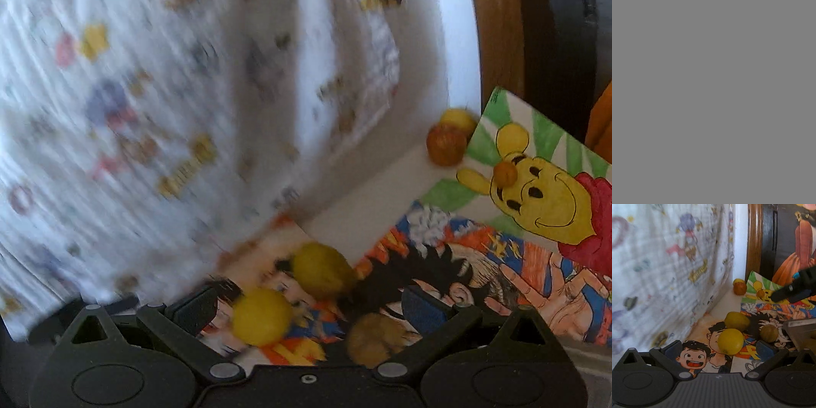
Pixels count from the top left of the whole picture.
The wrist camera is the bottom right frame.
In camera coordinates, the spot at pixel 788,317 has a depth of 14 in.
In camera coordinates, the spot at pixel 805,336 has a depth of 11 in.
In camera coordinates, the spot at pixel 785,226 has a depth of 22 in.
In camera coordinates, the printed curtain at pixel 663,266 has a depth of 5 in.
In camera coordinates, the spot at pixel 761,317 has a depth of 15 in.
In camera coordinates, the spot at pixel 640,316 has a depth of 5 in.
